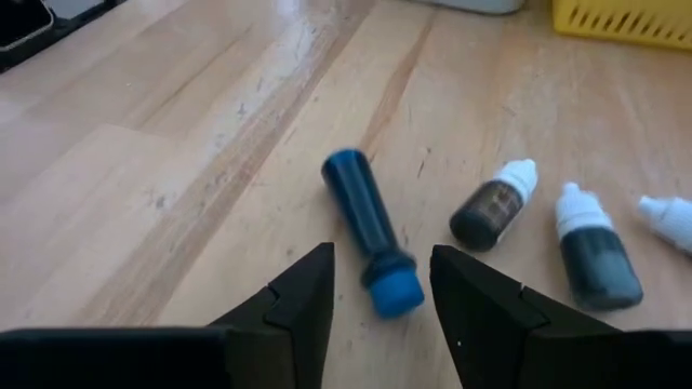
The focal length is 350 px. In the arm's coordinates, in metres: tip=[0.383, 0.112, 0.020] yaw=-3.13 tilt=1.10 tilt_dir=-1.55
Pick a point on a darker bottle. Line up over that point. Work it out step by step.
Darker bottle: at (594, 243)
Where the gripper would land: (381, 261)
Gap right in the picture ≈ 0.072 m
Gap up in the picture ≈ 0.006 m
Picture right, in the arm's axes = (cos(yaw), sin(yaw)) = (cos(-3.13), sin(-3.13)) = (-1.000, -0.012)
Picture up, in the arm's axes = (-sin(yaw), cos(yaw)) = (0.012, -1.000)
Move = gap right · picture right + gap up · picture up = 0.072 · (-1.000, -0.012) + 0.006 · (0.012, -1.000) = (-0.072, -0.007) m
Target = tip + move = (0.383, 0.112) + (-0.072, -0.007) = (0.311, 0.105) m
Distance to move = √((-0.072)² + (-0.007)²) = 0.072 m
Lined up before moving (within 0.02 m)? 0.072 ≥ 0.02, so no
